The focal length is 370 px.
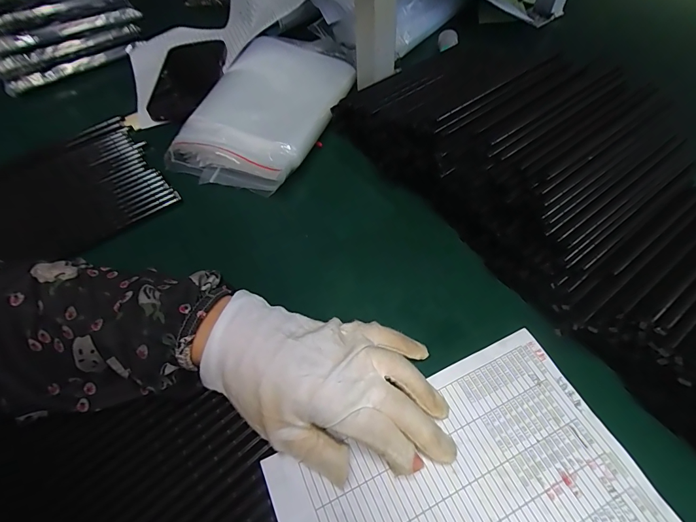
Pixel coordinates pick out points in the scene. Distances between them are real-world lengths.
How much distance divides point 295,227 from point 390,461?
22.1cm

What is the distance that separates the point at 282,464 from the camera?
0.728 feet

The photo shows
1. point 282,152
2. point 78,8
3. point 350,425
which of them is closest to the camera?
point 350,425

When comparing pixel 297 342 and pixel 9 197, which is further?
pixel 9 197

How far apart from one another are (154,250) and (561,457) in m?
0.359

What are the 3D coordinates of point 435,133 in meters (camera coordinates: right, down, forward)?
(0.073, -0.106, 0.307)

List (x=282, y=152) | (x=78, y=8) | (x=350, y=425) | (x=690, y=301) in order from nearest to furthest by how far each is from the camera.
(x=350, y=425)
(x=690, y=301)
(x=282, y=152)
(x=78, y=8)

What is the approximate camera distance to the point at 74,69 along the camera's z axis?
1.702ft

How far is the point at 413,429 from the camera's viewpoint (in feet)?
0.725

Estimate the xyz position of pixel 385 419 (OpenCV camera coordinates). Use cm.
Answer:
(2.2, 9.2, 21.3)

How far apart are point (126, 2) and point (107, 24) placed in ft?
0.129

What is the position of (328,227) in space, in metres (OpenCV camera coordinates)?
(-0.019, -0.032, 0.357)

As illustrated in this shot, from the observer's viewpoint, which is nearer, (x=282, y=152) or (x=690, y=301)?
(x=690, y=301)

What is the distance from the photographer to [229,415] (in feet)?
0.807

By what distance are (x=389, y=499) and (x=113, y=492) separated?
16.7 centimetres

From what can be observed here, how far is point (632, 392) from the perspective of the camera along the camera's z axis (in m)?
0.252

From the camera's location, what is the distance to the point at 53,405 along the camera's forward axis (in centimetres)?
23.0

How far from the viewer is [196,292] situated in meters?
0.232

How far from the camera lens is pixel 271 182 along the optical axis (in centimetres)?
35.3

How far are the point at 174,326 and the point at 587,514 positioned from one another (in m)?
0.264

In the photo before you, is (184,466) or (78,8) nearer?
(184,466)

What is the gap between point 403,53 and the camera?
1.565 ft

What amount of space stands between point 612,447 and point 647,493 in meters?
0.027
